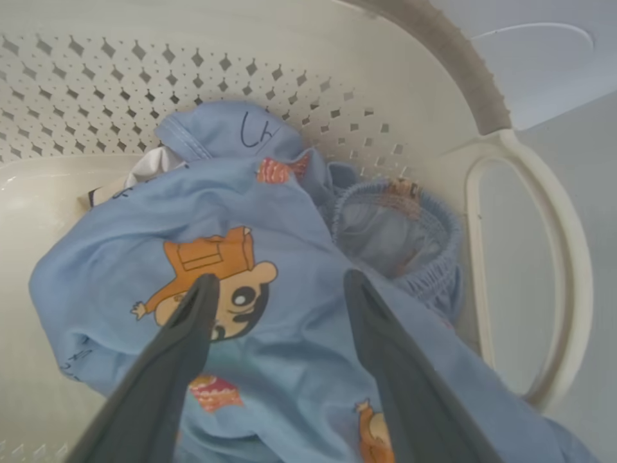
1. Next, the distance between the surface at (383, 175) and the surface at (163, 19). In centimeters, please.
Approximately 11.4 centimeters
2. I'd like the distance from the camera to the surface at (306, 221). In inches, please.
Approximately 5.0 inches
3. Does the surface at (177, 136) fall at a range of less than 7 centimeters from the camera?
Nope
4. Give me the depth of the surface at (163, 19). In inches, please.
Approximately 4.3 inches
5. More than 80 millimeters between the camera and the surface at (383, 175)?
Yep
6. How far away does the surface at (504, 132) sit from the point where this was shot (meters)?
Approximately 0.115 meters
